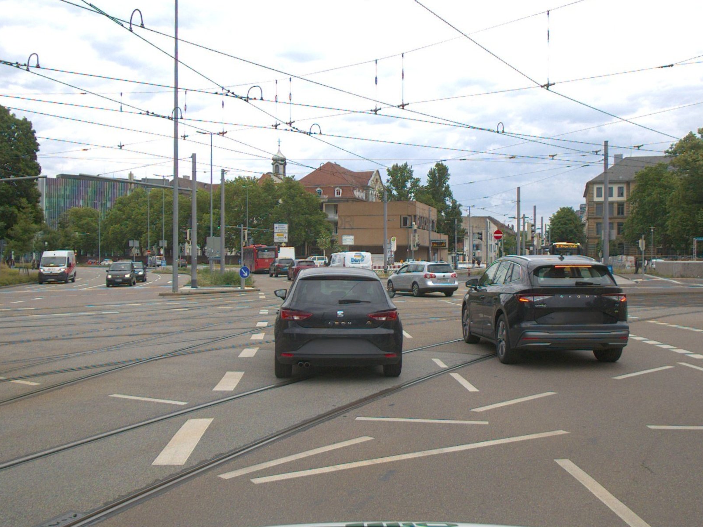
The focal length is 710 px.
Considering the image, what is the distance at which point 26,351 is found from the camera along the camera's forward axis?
1214cm

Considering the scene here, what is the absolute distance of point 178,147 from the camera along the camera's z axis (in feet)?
109

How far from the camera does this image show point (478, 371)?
32.6ft

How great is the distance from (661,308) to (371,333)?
17411 millimetres

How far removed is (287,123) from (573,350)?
13.7 m

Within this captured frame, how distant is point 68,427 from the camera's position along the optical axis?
22.0 ft

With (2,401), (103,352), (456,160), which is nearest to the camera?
(2,401)

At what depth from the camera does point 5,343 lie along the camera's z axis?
42.6ft

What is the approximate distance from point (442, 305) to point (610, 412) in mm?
17127

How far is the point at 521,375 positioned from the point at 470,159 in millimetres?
23050

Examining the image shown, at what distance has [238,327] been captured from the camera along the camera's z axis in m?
16.6

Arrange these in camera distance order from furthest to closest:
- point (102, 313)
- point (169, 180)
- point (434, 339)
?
point (169, 180) > point (102, 313) > point (434, 339)

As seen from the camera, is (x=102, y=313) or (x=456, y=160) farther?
(x=456, y=160)

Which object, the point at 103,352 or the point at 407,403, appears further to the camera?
the point at 103,352

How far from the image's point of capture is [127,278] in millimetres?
45084

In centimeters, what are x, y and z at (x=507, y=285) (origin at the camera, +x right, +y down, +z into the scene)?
(247, 33, 1120)

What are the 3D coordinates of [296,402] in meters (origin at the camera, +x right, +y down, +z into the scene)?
(-0.60, 1.45, 7.81)

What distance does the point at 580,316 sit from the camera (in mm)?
9785

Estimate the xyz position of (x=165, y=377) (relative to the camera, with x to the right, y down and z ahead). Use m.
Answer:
(-2.48, 1.45, 9.50)

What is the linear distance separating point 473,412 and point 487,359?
403 centimetres

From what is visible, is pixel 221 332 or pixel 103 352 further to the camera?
pixel 221 332

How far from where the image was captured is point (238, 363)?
10.6 metres

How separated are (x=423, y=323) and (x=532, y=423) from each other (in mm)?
10869
